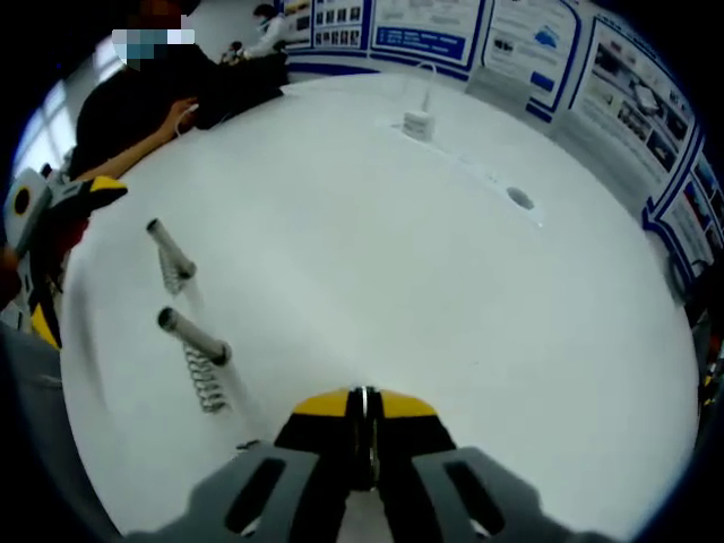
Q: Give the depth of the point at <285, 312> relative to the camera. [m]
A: Roughly 0.145 metres
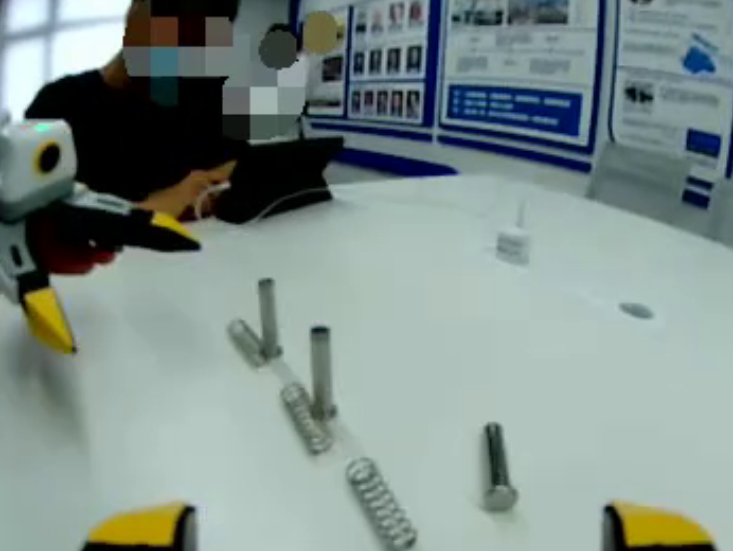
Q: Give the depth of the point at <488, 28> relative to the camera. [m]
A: Roughly 2.361 metres
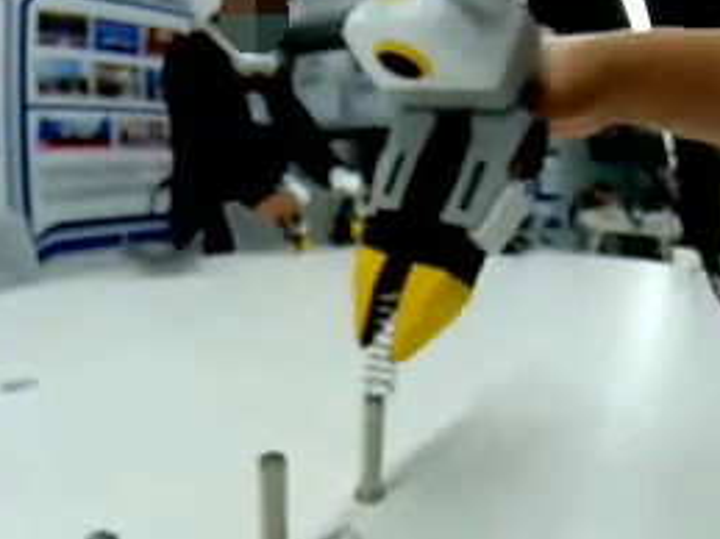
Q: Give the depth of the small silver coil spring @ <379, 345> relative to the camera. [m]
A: Roughly 0.288 metres
